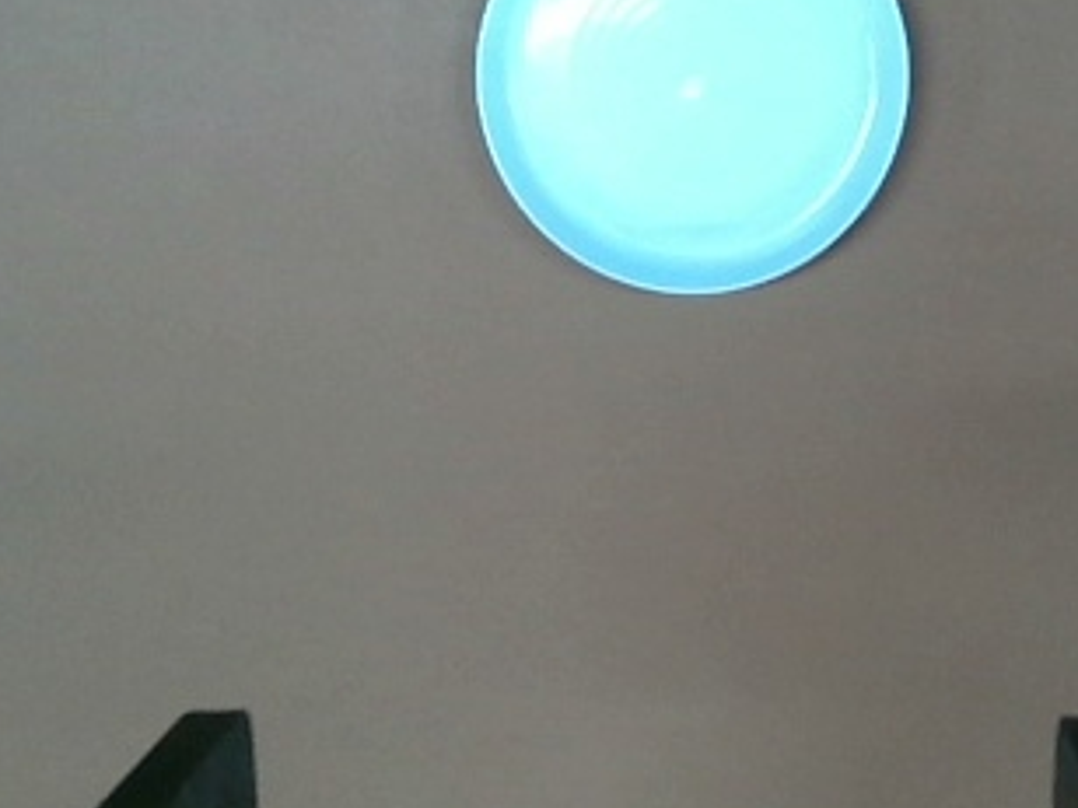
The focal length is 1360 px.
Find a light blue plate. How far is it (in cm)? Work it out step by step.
Pixel: (694, 36)
Edge pixels: (477, 75), (908, 75)
Size in the image = 908 - 477 = 431 px
Real size ≈ 18.5 cm
Depth = focal length × real size / size in the image = 1360 × 18.5 / 431 = 58.4 cm
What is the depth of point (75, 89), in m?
0.614
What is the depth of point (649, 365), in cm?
61.5
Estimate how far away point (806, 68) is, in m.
0.584
